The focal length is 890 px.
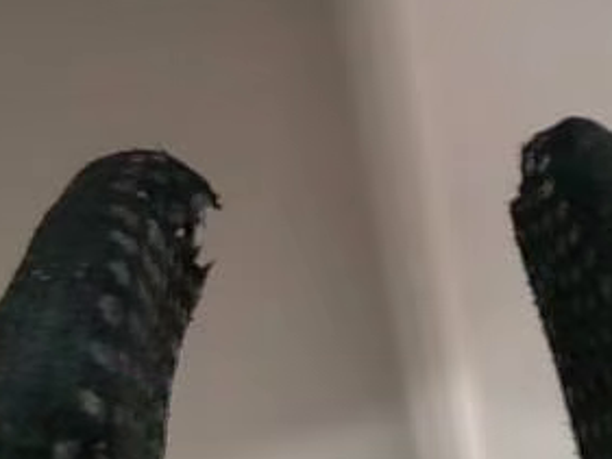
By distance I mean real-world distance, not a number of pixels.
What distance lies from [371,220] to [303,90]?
0.463 feet

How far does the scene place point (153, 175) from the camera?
8.8cm

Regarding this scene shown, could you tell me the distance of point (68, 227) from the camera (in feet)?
0.256

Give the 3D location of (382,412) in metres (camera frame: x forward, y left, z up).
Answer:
(0.859, -0.071, -0.171)

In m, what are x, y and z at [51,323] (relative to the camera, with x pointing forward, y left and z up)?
(0.064, 0.018, -0.007)

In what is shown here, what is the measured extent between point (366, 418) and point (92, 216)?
79.9cm

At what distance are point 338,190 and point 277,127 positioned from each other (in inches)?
3.32

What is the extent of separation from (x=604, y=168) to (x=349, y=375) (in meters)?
0.774

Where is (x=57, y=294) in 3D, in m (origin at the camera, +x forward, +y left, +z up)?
(0.067, 0.019, -0.005)

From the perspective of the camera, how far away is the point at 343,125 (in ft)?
2.777

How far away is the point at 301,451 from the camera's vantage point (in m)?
0.825

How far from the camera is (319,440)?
833 millimetres

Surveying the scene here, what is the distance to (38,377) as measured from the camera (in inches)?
2.44

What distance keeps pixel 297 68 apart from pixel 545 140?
2.459ft

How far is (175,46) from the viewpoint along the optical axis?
0.792 metres

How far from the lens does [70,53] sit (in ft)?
2.541

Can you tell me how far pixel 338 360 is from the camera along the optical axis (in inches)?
33.03
